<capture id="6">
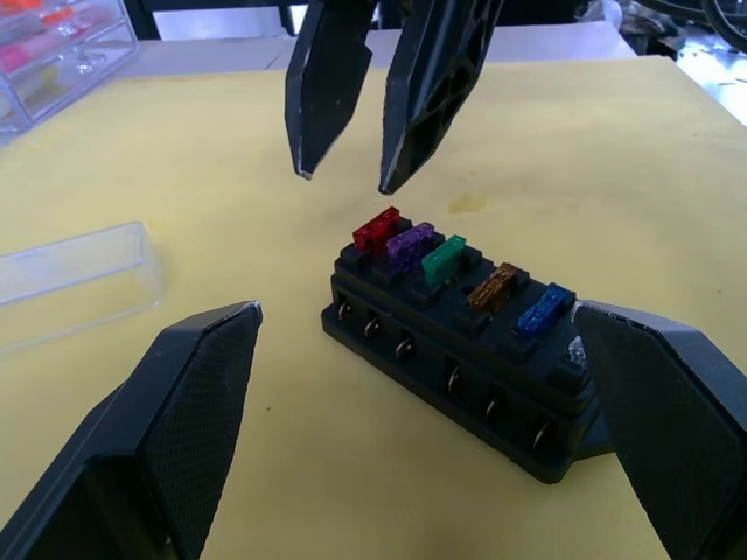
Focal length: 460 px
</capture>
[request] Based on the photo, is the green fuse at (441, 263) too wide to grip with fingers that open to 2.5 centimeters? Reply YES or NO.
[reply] NO
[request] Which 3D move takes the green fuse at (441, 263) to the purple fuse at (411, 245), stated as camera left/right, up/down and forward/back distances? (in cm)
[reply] 0.9 centimeters left, 0.6 centimeters up, 0.8 centimeters forward
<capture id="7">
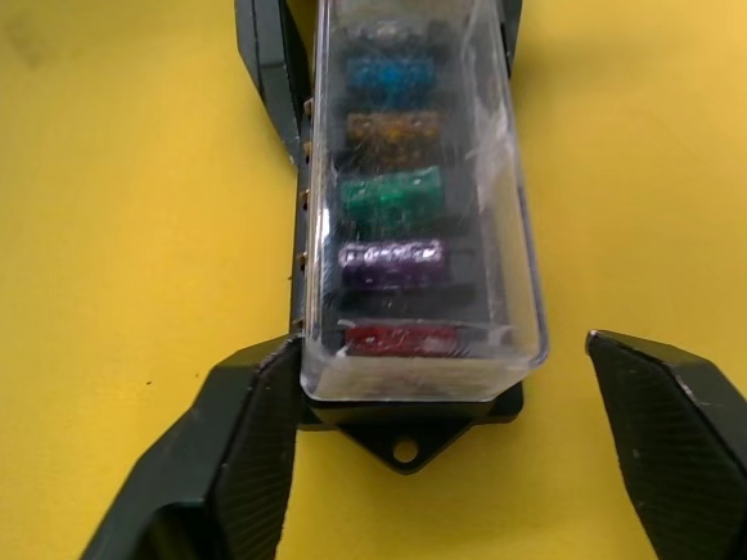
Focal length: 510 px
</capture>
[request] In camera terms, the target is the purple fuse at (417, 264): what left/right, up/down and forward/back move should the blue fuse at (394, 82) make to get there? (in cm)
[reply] 0.5 centimeters right, 4.2 centimeters down, 2.0 centimeters back
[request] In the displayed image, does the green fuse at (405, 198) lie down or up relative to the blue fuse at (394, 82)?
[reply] Down
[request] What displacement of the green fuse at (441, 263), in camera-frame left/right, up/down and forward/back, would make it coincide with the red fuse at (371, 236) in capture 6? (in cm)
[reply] 2.3 centimeters left, 1.0 centimeters up, 1.3 centimeters forward
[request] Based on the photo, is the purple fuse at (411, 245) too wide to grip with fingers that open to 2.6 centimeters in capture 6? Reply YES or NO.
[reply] NO
